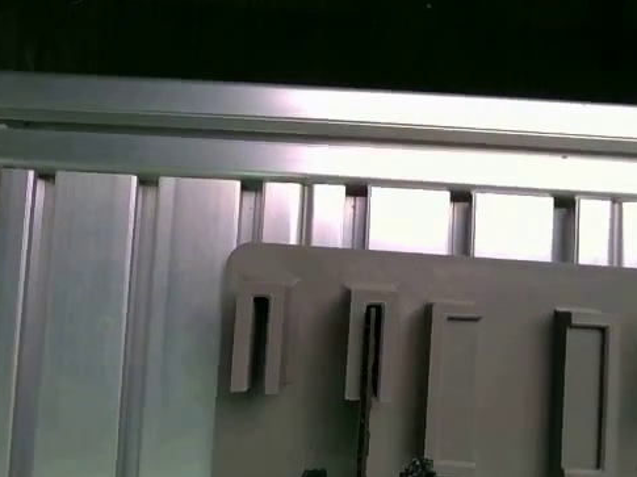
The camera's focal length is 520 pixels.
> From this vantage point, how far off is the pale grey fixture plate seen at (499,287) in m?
It's about 0.186 m away.
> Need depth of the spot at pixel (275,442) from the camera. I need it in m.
Close to 0.183 m.
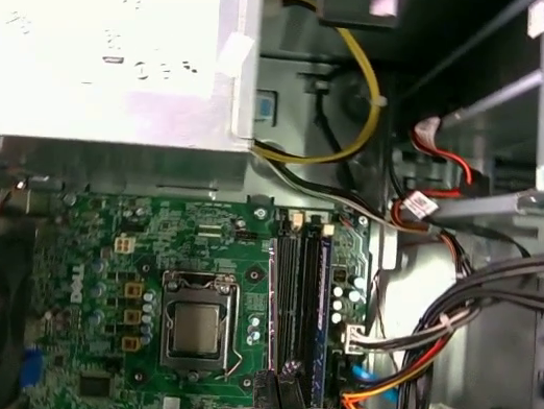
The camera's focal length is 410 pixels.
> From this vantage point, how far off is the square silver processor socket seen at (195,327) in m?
It's about 0.275 m away.
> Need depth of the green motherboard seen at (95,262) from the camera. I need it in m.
Close to 0.271 m.
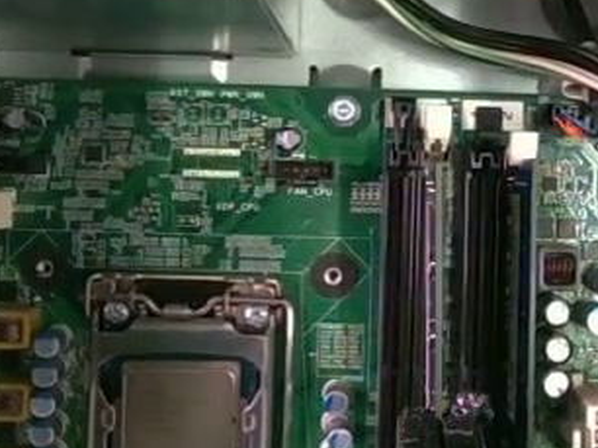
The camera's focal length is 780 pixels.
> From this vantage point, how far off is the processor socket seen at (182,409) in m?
It's about 0.208 m away.
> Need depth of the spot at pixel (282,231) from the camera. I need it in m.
Close to 0.208 m.
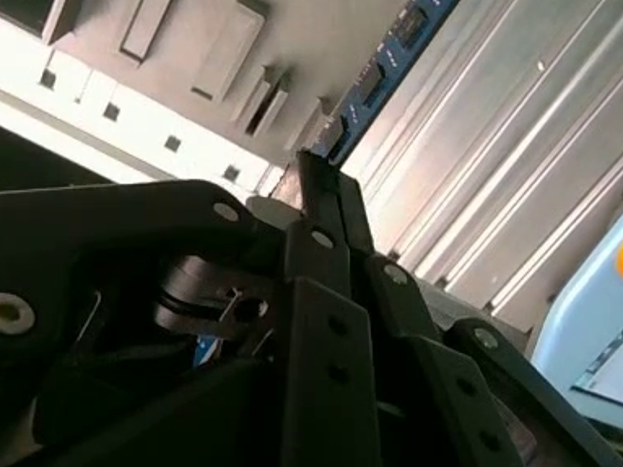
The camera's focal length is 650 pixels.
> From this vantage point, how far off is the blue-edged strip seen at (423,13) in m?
It's about 0.159 m away.
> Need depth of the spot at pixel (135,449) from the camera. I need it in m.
Close to 0.067 m.
